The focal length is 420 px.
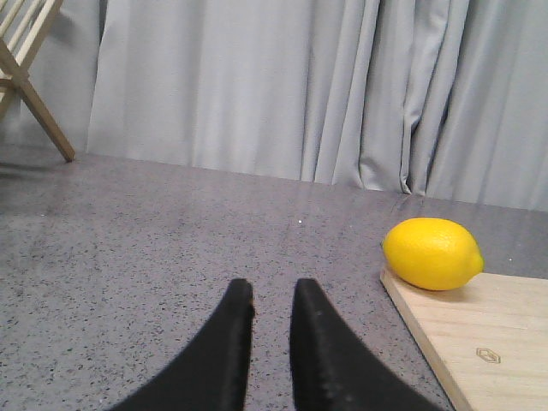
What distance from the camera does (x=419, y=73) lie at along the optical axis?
27.76 inches

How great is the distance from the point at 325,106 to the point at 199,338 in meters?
0.692

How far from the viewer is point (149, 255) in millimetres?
436

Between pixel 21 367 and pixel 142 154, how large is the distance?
20.51 inches

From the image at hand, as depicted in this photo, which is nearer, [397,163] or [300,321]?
[300,321]

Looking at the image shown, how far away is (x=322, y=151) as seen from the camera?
76.1 centimetres

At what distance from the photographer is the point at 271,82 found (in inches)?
28.43

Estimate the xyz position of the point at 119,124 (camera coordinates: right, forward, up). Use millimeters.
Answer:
(-268, 734, 111)

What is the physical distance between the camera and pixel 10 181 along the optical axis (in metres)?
0.574

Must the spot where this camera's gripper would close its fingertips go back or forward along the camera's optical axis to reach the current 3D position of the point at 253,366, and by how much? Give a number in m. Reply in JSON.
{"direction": "forward", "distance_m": 0.186}

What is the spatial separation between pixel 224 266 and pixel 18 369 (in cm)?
20.1

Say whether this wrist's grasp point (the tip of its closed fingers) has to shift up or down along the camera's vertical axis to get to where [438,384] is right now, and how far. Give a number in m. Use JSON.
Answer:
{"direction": "down", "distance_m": 0.110}

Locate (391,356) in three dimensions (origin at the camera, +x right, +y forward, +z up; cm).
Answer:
(9.2, 33.3, -13.2)

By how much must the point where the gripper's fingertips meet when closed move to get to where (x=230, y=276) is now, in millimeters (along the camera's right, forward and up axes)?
(-43, 299, -54)

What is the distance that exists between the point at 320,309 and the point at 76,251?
38.9 cm

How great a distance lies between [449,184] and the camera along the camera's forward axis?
31.22 inches

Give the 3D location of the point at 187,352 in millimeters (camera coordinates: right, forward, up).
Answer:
(-16, 78, -30)

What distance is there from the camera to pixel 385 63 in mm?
710

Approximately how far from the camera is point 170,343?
31.3cm

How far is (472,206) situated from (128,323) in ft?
2.135

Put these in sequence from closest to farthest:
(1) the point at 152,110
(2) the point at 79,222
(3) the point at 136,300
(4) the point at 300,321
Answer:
(4) the point at 300,321 → (3) the point at 136,300 → (2) the point at 79,222 → (1) the point at 152,110

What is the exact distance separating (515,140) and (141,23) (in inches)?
27.39

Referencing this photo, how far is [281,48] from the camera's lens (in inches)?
27.71

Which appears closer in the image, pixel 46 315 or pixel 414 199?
pixel 46 315

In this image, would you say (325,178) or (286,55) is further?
(325,178)

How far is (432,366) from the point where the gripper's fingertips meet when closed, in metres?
0.258

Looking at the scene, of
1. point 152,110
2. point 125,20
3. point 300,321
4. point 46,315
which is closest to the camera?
point 300,321
